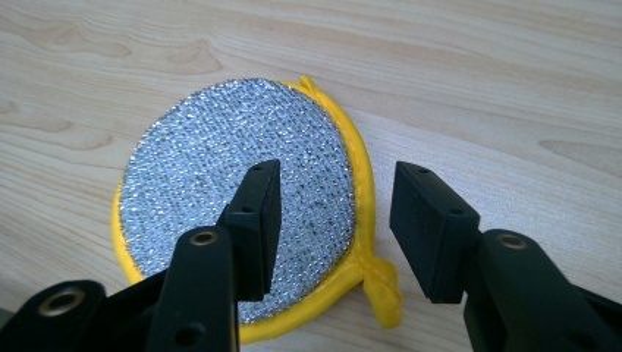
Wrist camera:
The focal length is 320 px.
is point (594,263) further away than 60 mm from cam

Yes.

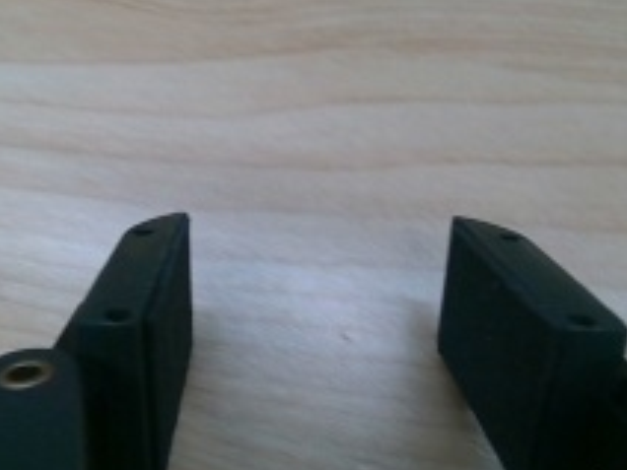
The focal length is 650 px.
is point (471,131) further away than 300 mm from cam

No.

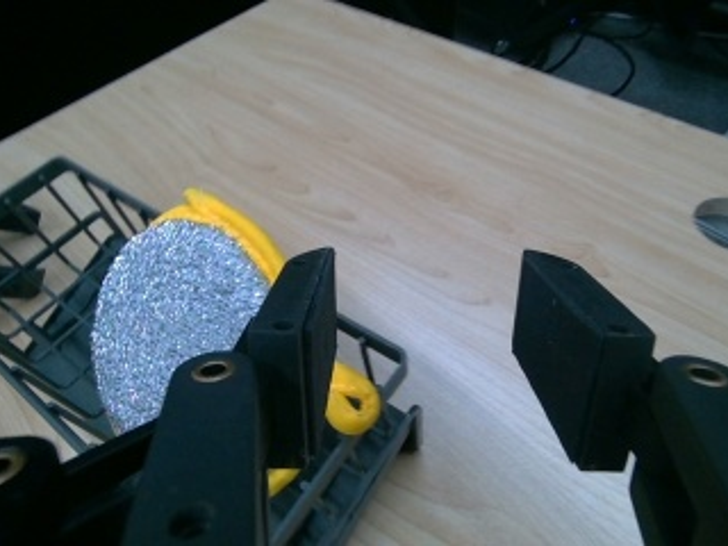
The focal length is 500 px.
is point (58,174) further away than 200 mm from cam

Yes.

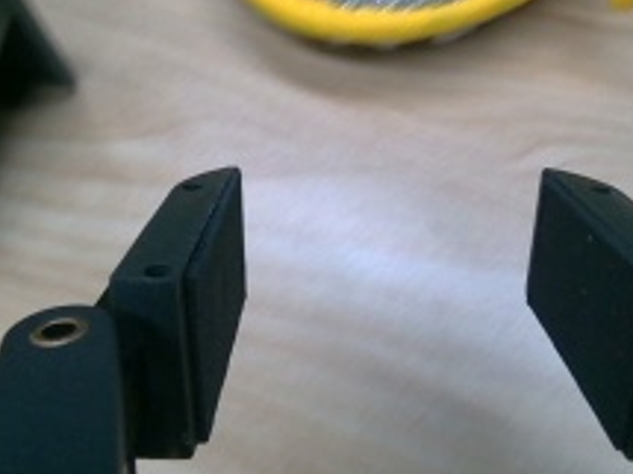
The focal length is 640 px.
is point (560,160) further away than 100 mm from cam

Yes.

